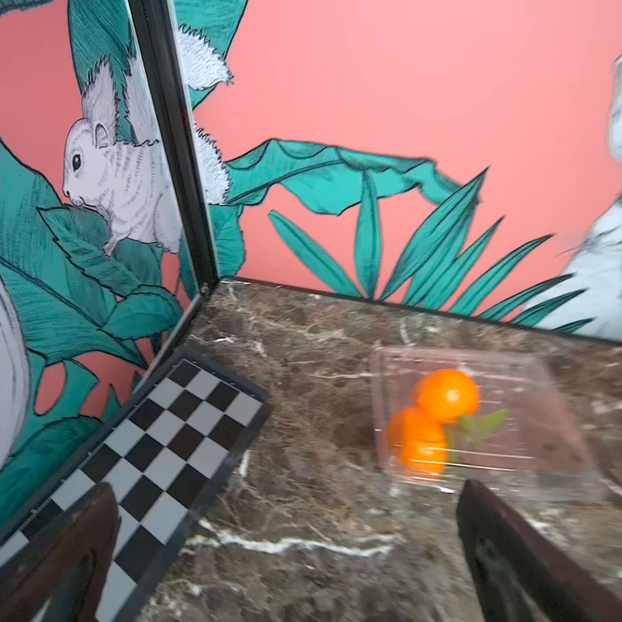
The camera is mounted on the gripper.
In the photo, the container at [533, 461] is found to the right of the gripper.
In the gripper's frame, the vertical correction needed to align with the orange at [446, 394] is 5.0 inches down.
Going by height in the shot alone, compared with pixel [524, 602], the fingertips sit higher.
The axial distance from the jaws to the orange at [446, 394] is 7.4 inches.
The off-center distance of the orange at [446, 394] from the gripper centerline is 5.9 inches right.
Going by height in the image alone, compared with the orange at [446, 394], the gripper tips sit lower.
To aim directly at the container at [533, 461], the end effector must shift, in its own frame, down.
